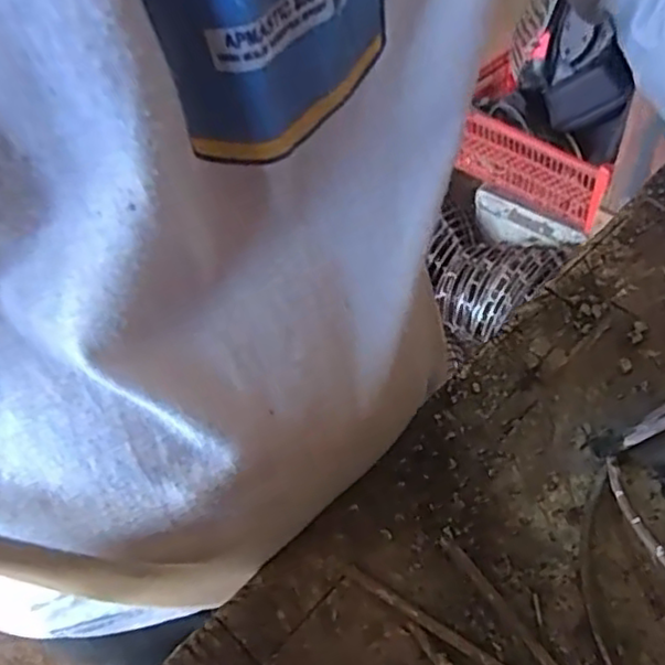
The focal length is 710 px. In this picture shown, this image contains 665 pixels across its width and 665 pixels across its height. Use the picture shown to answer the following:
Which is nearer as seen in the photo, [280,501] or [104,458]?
[104,458]

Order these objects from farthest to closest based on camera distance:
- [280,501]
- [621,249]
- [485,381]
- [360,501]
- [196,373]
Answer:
[621,249] → [485,381] → [360,501] → [280,501] → [196,373]

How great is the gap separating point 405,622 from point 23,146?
0.22 meters

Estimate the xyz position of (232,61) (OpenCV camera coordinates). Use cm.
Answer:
(-2.3, -6.7, 21.0)

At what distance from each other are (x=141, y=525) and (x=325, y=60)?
0.547 feet

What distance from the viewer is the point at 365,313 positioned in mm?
279

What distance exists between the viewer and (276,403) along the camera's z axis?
0.27 meters

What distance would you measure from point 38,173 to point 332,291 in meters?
0.10

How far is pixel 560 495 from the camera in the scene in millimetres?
323

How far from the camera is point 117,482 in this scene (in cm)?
26.1

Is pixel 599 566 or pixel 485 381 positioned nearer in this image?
pixel 599 566

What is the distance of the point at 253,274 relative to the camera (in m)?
0.26

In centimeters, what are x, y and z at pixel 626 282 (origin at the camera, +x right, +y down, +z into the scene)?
(16.8, -2.7, 39.9)

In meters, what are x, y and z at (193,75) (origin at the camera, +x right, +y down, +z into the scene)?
(-0.033, -0.062, 0.209)

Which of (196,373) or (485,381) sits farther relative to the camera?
(485,381)

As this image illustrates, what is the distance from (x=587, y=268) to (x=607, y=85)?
47.47 inches

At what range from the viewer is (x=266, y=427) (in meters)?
0.27

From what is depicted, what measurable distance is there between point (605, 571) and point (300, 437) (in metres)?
0.15

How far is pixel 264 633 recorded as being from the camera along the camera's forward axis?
0.29 metres

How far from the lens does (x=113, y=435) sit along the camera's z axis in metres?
0.25

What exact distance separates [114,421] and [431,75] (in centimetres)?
15.5

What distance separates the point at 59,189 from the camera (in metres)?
0.21

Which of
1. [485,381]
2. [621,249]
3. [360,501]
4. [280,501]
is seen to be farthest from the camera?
[621,249]
